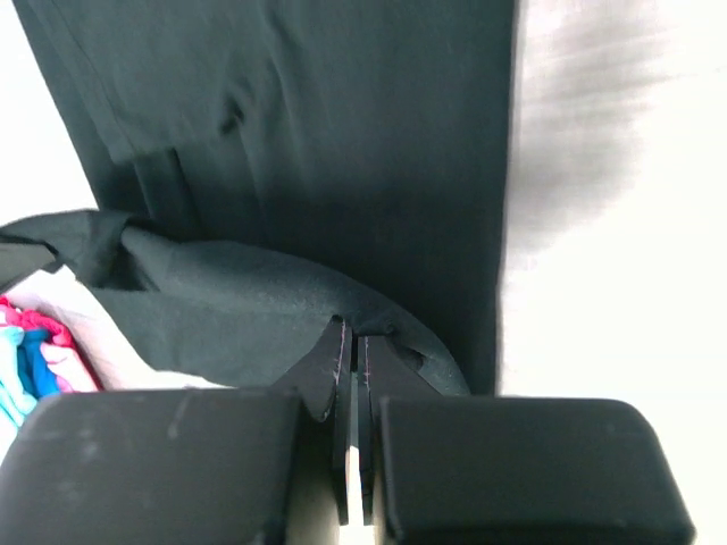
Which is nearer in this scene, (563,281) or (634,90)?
(634,90)

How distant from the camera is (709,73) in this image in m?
0.117

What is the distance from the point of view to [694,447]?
16.7 centimetres

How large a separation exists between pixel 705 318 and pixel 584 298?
3.7 cm

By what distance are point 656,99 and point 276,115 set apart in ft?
0.478

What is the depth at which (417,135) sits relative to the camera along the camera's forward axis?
6.66 inches

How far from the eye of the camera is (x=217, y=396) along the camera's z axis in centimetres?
3.5

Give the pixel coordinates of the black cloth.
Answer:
(261,307)

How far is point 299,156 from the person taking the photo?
203 mm

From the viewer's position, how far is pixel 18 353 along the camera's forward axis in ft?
1.734

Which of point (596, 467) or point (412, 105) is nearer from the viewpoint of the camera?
point (596, 467)

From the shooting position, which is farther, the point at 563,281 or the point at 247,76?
the point at 247,76

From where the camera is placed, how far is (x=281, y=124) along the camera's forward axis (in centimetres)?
20.2

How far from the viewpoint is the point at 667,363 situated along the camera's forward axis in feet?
0.519

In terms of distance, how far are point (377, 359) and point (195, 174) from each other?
0.643 ft

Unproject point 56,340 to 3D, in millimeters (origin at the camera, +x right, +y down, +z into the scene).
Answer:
(-390, 86, 555)

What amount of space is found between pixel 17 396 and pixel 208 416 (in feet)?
2.095

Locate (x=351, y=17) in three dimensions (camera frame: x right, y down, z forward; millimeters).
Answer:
(-5, -93, 161)
